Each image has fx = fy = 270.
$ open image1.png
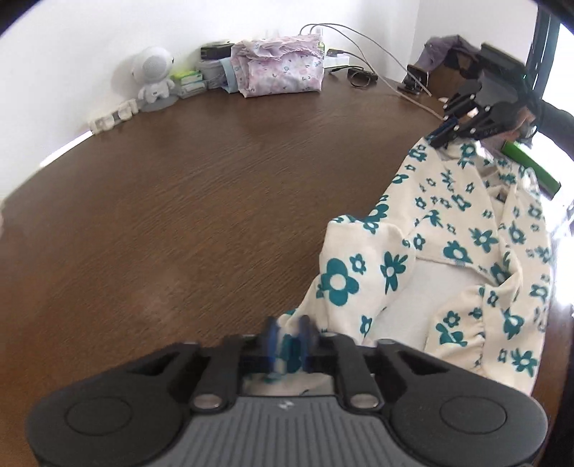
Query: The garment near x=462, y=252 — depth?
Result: 21.6 centimeters
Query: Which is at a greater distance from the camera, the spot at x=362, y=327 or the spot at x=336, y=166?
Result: The spot at x=336, y=166
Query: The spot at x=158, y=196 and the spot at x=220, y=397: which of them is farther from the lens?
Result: The spot at x=158, y=196
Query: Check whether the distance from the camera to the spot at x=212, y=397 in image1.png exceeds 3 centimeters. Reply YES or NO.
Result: YES
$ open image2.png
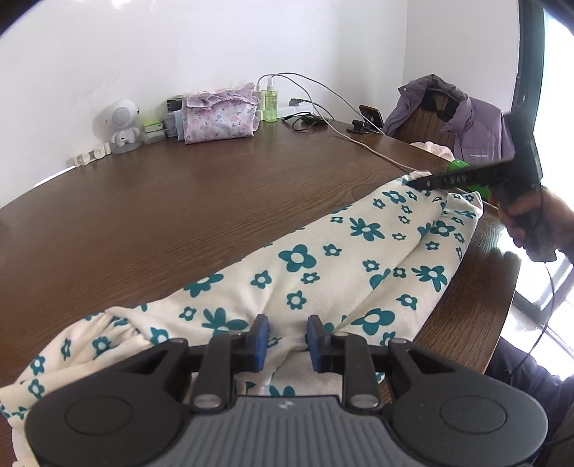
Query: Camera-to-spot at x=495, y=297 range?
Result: 20.0 centimeters
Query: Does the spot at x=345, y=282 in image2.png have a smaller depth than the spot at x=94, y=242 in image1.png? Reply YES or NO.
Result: YES
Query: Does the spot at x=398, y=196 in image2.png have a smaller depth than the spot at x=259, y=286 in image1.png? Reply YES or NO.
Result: NO
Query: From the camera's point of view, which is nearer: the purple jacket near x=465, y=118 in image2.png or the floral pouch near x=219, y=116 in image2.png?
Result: The floral pouch
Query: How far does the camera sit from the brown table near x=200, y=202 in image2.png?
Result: 31.3 centimeters
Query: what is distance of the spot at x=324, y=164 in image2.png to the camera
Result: 41.6 centimeters
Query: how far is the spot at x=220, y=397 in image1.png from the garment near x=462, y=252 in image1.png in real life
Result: 24.5 centimeters
